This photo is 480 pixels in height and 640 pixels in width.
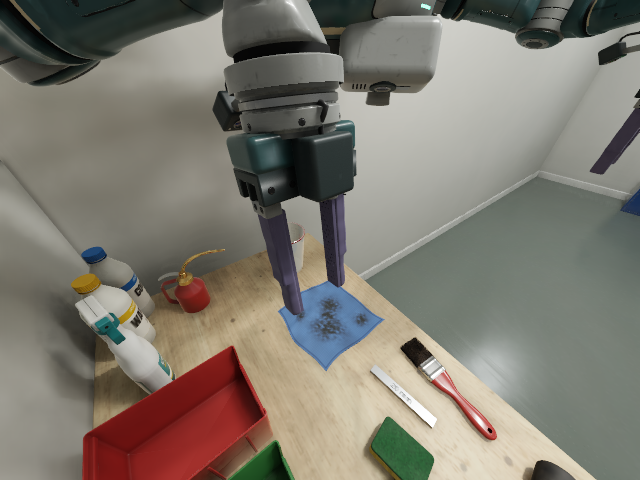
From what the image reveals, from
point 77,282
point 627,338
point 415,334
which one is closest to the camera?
point 77,282

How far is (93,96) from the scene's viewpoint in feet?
1.897

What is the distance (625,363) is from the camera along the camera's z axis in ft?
4.765

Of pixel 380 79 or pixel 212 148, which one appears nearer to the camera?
pixel 380 79

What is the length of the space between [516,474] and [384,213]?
1.389 metres

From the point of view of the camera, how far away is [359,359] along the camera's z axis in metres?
0.570

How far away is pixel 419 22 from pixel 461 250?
7.906 feet

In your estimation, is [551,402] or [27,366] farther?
[551,402]

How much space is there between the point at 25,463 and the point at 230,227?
0.760 meters

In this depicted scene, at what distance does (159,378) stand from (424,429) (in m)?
0.543

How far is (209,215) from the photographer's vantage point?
0.906 m

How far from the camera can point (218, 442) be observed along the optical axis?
441 millimetres

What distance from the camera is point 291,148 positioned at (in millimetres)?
137

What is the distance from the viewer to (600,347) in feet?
5.029

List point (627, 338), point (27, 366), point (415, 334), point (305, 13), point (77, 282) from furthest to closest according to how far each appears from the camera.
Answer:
point (627, 338) > point (415, 334) > point (77, 282) > point (27, 366) > point (305, 13)

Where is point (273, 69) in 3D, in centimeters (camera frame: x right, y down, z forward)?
(-2.2, -8.1, 11.0)

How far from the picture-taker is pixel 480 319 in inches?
66.59

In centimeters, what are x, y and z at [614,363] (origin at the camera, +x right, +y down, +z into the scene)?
(184.4, 77.3, 145.2)

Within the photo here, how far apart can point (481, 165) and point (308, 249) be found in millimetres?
2261

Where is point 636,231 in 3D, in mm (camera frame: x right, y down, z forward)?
(3560, -96, 2608)

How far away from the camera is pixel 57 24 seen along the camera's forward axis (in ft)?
0.450

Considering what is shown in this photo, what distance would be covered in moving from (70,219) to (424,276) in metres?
2.157

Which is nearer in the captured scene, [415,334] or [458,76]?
[415,334]
